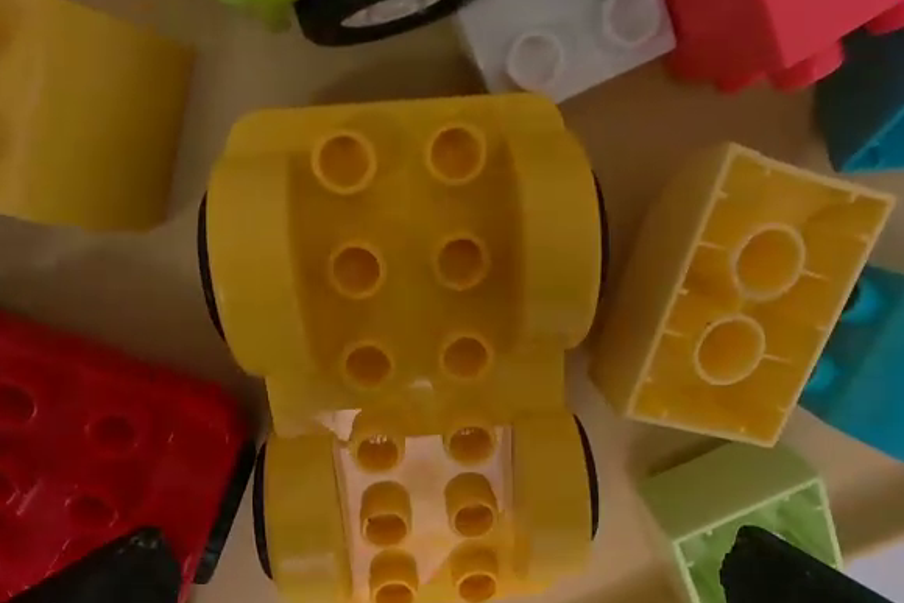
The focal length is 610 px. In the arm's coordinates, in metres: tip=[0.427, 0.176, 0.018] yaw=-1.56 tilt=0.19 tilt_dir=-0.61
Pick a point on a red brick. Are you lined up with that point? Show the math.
Red brick: at (787, 17)
Spot straight below the gripper: (436, 504)
Error right in the picture ≈ 0.047 m
Error up in the picture ≈ 0.077 m
Picture right, in the arm's axes = (cos(yaw), sin(yaw)) = (cos(-1.56), sin(-1.56)) = (0.011, -1.000)
Picture up, in the arm's axes = (-sin(yaw), cos(yaw)) = (1.000, 0.011)
Move = error right × picture right + error up × picture up = 0.047 × (0.011, -1.000) + 0.077 × (1.000, 0.011) = (0.078, -0.046) m
Goal = tip + move = (0.427, 0.176) + (0.078, -0.046) = (0.505, 0.130) m
Length of the move = √(0.078² + (-0.046)²) = 0.091 m
Lined up (within 0.02 m)? 0.091 ≥ 0.02, so no
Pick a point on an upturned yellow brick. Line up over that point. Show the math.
Upturned yellow brick: at (742, 292)
Spot straight below the gripper: (436, 504)
Error right in the picture ≈ 0.053 m
Error up in the picture ≈ 0.037 m
Picture right, in the arm's axes = (cos(yaw), sin(yaw)) = (cos(-1.56), sin(-1.56)) = (0.011, -1.000)
Picture up, in the arm's axes = (-sin(yaw), cos(yaw)) = (1.000, 0.011)
Move = error right × picture right + error up × picture up = 0.053 × (0.011, -1.000) + 0.037 × (1.000, 0.011) = (0.038, -0.053) m
Goal = tip + move = (0.427, 0.176) + (0.038, -0.053) = (0.465, 0.123) m
Length of the move = √(0.038² + (-0.053)²) = 0.065 m
Lined up before the move (within 0.02 m)? 0.065 ≥ 0.02, so no
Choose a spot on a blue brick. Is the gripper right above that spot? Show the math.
Blue brick: at (884, 366)
Spot straight below the gripper: (436, 504)
Error right in the picture ≈ 0.087 m
Error up in the picture ≈ 0.021 m
Picture right, in the arm's axes = (cos(yaw), sin(yaw)) = (cos(-1.56), sin(-1.56)) = (0.011, -1.000)
Picture up, in the arm's axes = (-sin(yaw), cos(yaw)) = (1.000, 0.011)
Move = error right × picture right + error up × picture up = 0.087 × (0.011, -1.000) + 0.021 × (1.000, 0.011) = (0.022, -0.087) m
Goal = tip + move = (0.427, 0.176) + (0.022, -0.087) = (0.449, 0.089) m
Length of the move = √(0.022² + (-0.087)²) = 0.090 m
Lined up (within 0.02 m)? 0.090 ≥ 0.02, so no
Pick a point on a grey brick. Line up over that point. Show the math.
Grey brick: at (571, 24)
Spot straight below the gripper: (436, 504)
Error right in the picture ≈ 0.024 m
Error up in the picture ≈ 0.081 m
Picture right, in the arm's axes = (cos(yaw), sin(yaw)) = (cos(-1.56), sin(-1.56)) = (0.011, -1.000)
Picture up, in the arm's axes = (-sin(yaw), cos(yaw)) = (1.000, 0.011)
Move = error right × picture right + error up × picture up = 0.024 × (0.011, -1.000) + 0.081 × (1.000, 0.011) = (0.081, -0.023) m
Goal = tip + move = (0.427, 0.176) + (0.081, -0.023) = (0.508, 0.153) m
Length of the move = √(0.081² + (-0.023)²) = 0.084 m
Lined up before the move (within 0.02 m)? 0.084 ≥ 0.02, so no
